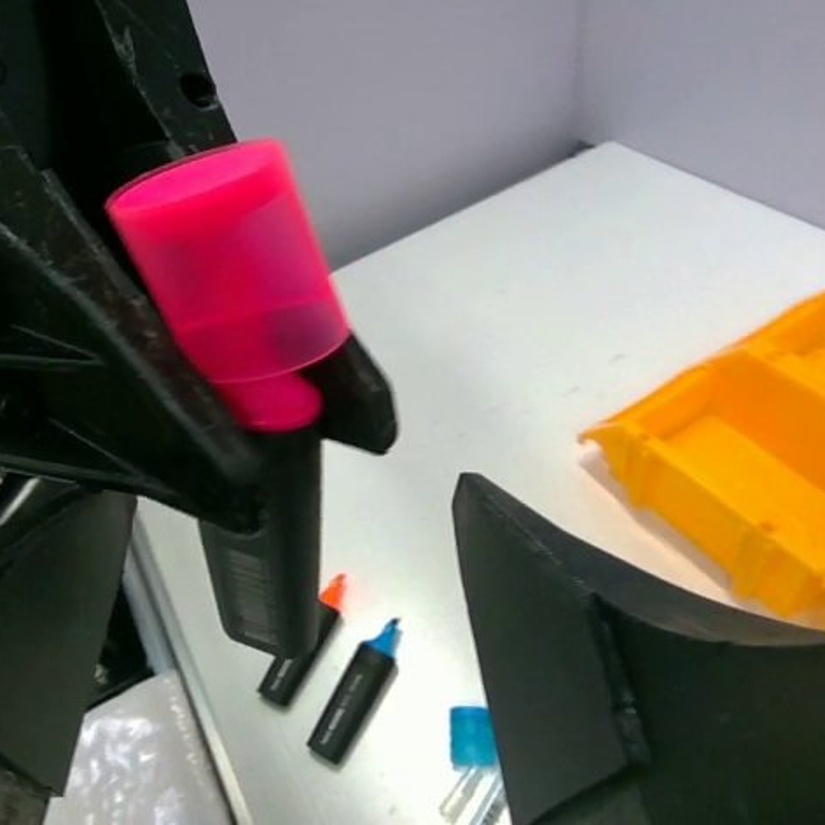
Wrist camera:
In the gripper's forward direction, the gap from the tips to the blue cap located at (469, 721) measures 37 mm.
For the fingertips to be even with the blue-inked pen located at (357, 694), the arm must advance 56 mm.
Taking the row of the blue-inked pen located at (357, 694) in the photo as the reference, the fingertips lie above it.
